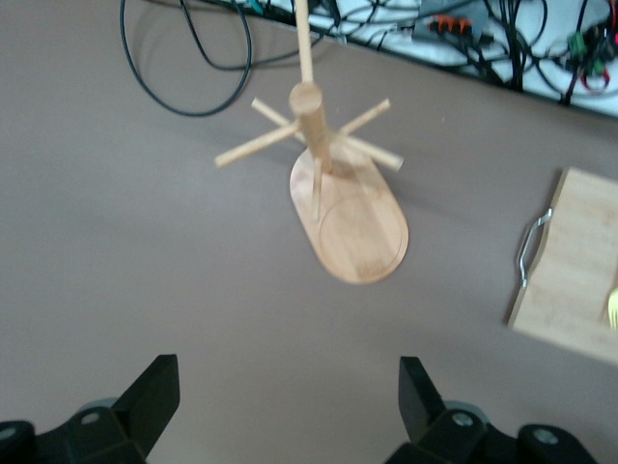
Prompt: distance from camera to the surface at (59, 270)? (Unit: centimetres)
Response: Roughly 59.2 centimetres

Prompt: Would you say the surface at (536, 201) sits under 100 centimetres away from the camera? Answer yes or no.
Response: Yes

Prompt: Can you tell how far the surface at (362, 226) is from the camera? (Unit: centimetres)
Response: Roughly 54.7 centimetres

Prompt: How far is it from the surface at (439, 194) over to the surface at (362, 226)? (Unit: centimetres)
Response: Roughly 12.3 centimetres

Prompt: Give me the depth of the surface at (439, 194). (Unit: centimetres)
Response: Roughly 54.8 centimetres

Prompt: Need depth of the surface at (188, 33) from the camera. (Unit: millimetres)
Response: Roughly 572 millimetres

